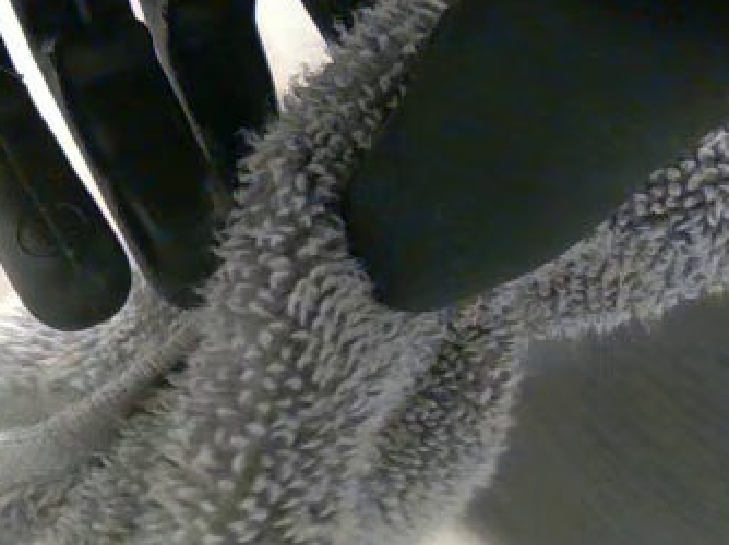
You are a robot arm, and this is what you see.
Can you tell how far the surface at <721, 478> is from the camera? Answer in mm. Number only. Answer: 581
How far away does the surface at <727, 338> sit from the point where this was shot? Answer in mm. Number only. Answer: 617
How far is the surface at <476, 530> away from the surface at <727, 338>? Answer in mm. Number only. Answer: 228
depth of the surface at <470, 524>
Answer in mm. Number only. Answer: 549
